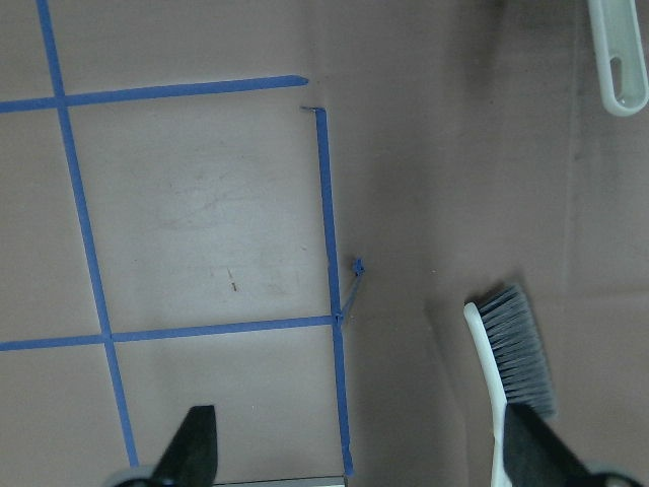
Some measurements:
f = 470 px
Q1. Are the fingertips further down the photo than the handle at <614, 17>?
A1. Yes.

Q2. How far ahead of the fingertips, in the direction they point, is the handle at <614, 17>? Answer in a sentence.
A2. For the fingertips to be even with the handle at <614, 17>, the arm must advance 255 millimetres.

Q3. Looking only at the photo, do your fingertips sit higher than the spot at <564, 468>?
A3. Yes.

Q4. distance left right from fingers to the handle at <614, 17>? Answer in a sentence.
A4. In the left-right direction, the handle at <614, 17> is displaced from the claw by 223 millimetres to the right.

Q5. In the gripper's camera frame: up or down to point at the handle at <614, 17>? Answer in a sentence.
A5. For the fingers to point right at the handle at <614, 17>, the wrist-cam view says move up.

